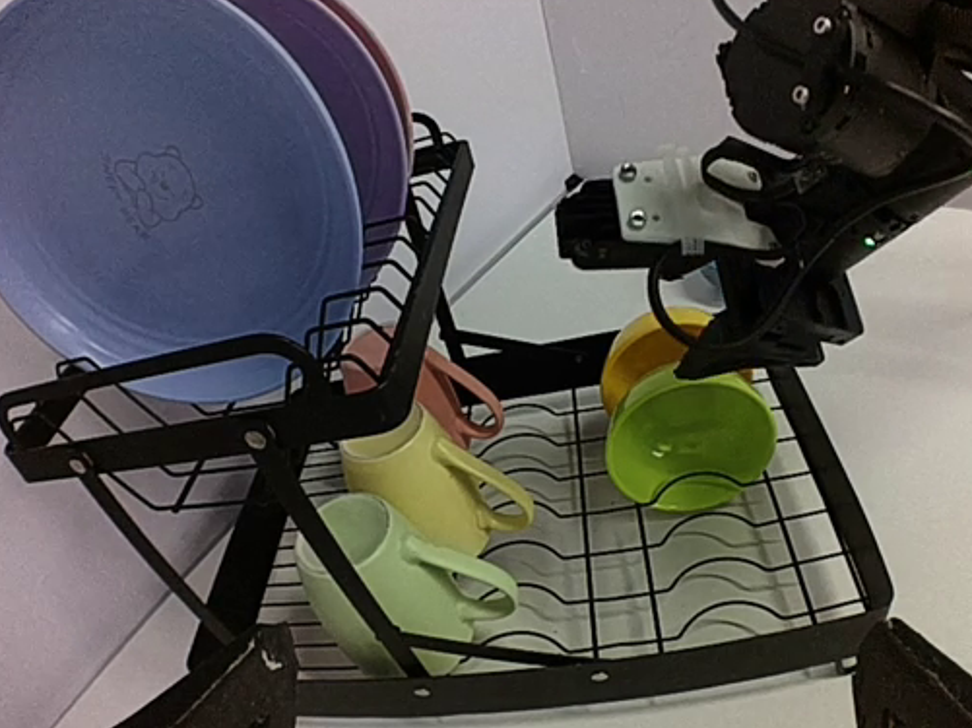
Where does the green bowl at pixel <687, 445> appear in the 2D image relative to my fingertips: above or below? The green bowl at pixel <687, 445> appears above the fingertips in the 2D image.
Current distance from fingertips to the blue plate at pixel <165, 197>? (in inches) I estimate 9.8 inches.
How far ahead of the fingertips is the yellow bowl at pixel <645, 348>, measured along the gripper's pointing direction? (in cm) 34.5 centimeters from the fingertips.
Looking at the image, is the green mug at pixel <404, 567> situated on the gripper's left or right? The green mug at pixel <404, 567>? left.
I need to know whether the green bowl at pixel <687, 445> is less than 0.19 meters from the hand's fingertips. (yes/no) no
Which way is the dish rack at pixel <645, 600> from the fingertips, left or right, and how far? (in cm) Probably 4.3 centimeters right.
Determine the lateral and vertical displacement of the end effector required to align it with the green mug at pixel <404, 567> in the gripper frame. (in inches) To line the gripper up with the green mug at pixel <404, 567> in its own frame, it should move 3.4 inches left and 6.1 inches down.
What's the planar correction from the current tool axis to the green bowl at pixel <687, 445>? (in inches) The alignment correction needed for the green bowl at pixel <687, 445> in gripper coordinates is 2.9 inches right and 6.4 inches down.
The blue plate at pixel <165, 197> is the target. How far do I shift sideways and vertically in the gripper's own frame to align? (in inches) It's 6.8 inches left and 1.5 inches up in the gripper's frame.
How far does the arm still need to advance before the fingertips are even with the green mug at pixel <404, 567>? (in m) That'd be 0.172 meters.
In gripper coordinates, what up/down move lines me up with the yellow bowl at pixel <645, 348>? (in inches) Move 4.6 inches down.
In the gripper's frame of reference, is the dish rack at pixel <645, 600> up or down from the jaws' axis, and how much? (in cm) The up/down move of the end effector in its own frame that lines it up with the dish rack at pixel <645, 600> is 22.9 centimeters down.
